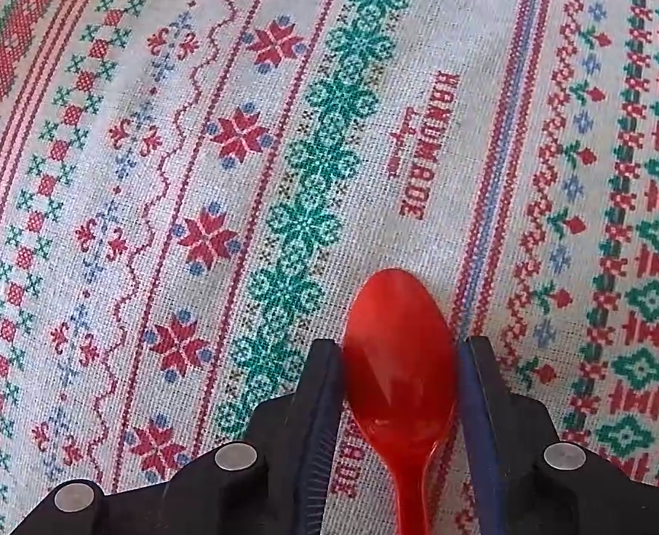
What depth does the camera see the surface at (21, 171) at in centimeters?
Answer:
14.7
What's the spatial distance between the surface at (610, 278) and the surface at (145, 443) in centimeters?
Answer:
12.9
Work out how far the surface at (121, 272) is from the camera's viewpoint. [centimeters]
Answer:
13.9
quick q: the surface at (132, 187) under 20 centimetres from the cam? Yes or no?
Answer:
yes
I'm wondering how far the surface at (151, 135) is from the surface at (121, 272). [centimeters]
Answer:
3.9
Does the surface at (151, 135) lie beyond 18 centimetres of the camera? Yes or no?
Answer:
no
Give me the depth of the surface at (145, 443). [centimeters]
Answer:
13.3
